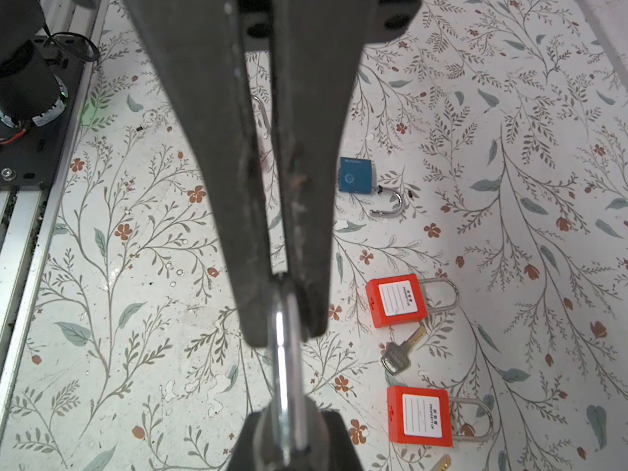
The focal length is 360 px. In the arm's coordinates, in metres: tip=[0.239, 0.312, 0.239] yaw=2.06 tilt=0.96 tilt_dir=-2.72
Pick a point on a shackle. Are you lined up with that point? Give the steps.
Shackle: pixel (286, 377)
Spot straight below the gripper: (291, 431)
Offset right in the image ≈ -0.005 m
Offset up in the image ≈ 0.008 m
Image right, in the arm's axes = (cos(yaw), sin(yaw)) = (cos(2.06), sin(2.06)) = (-0.470, 0.883)
Image up, in the arm's axes = (-sin(yaw), cos(yaw)) = (-0.883, -0.470)
Move = offset right × image right + offset up × image up = -0.005 × (-0.470, 0.883) + 0.008 × (-0.883, -0.470) = (-0.005, -0.008) m
New position = tip + move = (0.239, 0.312) + (-0.005, -0.008) = (0.234, 0.304) m
Distance to move = √((-0.005)² + (-0.008)²) = 0.009 m
Lined up (within 0.02 m)? 0.009 < 0.02, so yes
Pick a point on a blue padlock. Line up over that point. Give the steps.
Blue padlock: pixel (356, 175)
Spot straight below the gripper: (291, 431)
Offset right in the image ≈ 0.089 m
Offset up in the image ≈ 0.223 m
Image right, in the arm's axes = (cos(yaw), sin(yaw)) = (cos(2.06), sin(2.06)) = (-0.470, 0.883)
Image up, in the arm's axes = (-sin(yaw), cos(yaw)) = (-0.883, -0.470)
Move = offset right × image right + offset up × image up = 0.089 × (-0.470, 0.883) + 0.223 × (-0.883, -0.470) = (-0.239, -0.026) m
New position = tip + move = (0.239, 0.312) + (-0.239, -0.026) = (0.000, 0.286) m
Distance to move = √((-0.239)² + (-0.026)²) = 0.240 m
Lined up to begin with (within 0.02 m)? 0.240 ≥ 0.02, so no
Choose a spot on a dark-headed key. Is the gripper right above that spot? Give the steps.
Dark-headed key: pixel (400, 354)
Spot straight below the gripper: (291, 431)
Offset right in the image ≈ 0.118 m
Offset up in the image ≈ 0.055 m
Image right, in the arm's axes = (cos(yaw), sin(yaw)) = (cos(2.06), sin(2.06)) = (-0.470, 0.883)
Image up, in the arm's axes = (-sin(yaw), cos(yaw)) = (-0.883, -0.470)
Move = offset right × image right + offset up × image up = 0.118 × (-0.470, 0.883) + 0.055 × (-0.883, -0.470) = (-0.104, 0.078) m
New position = tip + move = (0.239, 0.312) + (-0.104, 0.078) = (0.135, 0.390) m
Distance to move = √((-0.104)² + 0.078²) = 0.130 m
Lined up (within 0.02 m)? 0.130 ≥ 0.02, so no
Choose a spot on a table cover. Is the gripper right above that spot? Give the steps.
Table cover: pixel (128, 416)
Spot straight below the gripper: (291, 431)
Offset right in the image ≈ -0.110 m
Offset up in the image ≈ 0.011 m
Image right, in the arm's axes = (cos(yaw), sin(yaw)) = (cos(2.06), sin(2.06)) = (-0.470, 0.883)
Image up, in the arm's axes = (-sin(yaw), cos(yaw)) = (-0.883, -0.470)
Move = offset right × image right + offset up × image up = -0.110 × (-0.470, 0.883) + 0.011 × (-0.883, -0.470) = (0.042, -0.102) m
New position = tip + move = (0.239, 0.312) + (0.042, -0.102) = (0.281, 0.210) m
Distance to move = √(0.042² + (-0.102)²) = 0.110 m
Lined up (within 0.02 m)? 0.110 ≥ 0.02, so no
